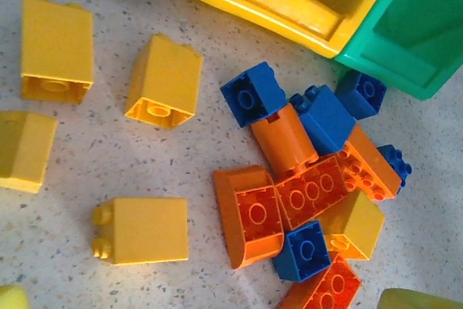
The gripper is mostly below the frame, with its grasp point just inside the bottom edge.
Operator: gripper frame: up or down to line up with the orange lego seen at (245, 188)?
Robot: down
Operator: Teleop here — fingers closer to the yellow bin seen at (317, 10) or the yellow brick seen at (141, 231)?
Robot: the yellow brick
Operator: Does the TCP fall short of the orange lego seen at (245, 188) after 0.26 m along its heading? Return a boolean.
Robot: false
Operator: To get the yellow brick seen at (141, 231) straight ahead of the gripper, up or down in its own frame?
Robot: down
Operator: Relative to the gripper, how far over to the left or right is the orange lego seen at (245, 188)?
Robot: 0.026 m right
